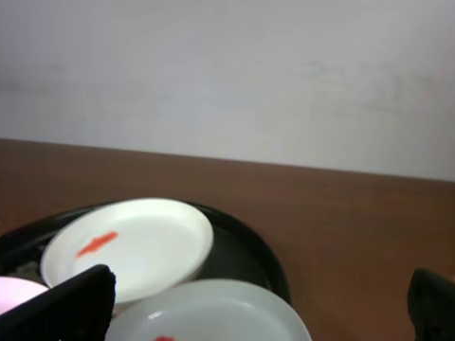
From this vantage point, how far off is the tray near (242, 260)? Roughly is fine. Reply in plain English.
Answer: Roughly 37 cm from the viewpoint.
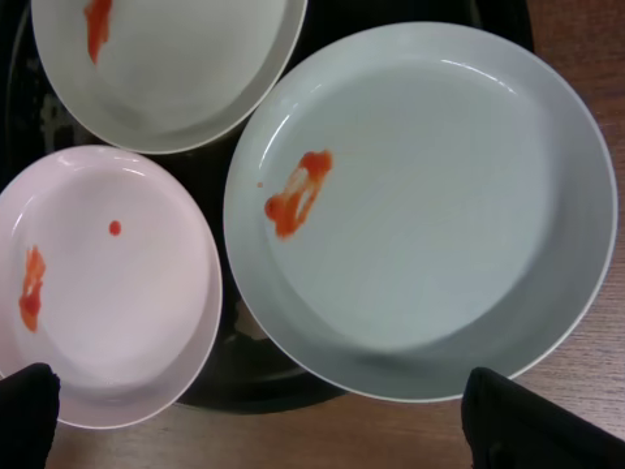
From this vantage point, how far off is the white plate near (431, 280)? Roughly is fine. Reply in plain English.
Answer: Roughly 23 cm from the viewpoint.
